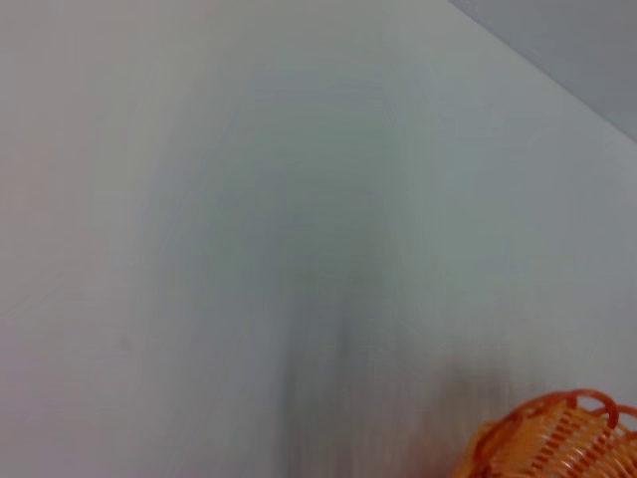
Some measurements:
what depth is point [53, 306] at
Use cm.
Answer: roughly 16.4 centimetres
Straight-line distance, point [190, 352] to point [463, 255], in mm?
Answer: roughly 152 millimetres
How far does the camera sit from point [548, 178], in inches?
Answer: roughly 14.3 inches
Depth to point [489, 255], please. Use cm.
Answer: roughly 30.2 centimetres
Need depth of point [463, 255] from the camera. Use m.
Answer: roughly 0.288 metres
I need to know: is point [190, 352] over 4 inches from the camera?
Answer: yes
